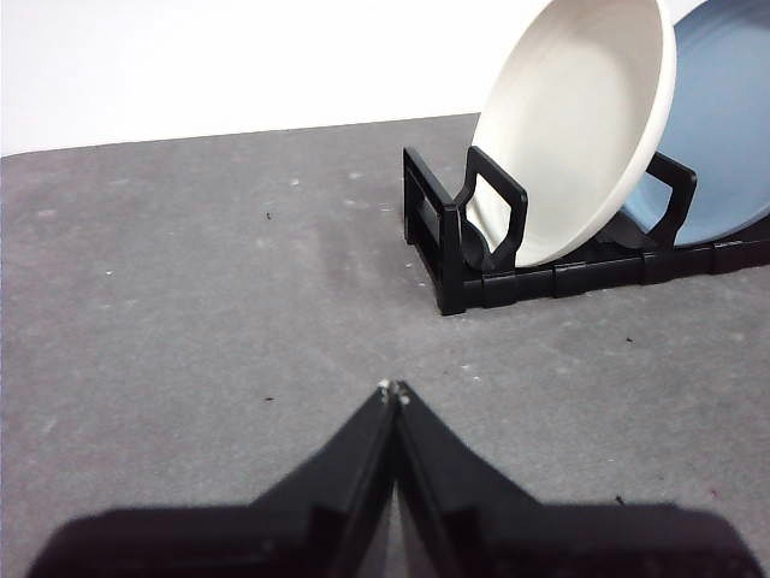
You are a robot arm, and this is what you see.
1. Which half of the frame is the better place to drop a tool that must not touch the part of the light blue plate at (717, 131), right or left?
left
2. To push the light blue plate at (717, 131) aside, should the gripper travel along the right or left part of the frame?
right
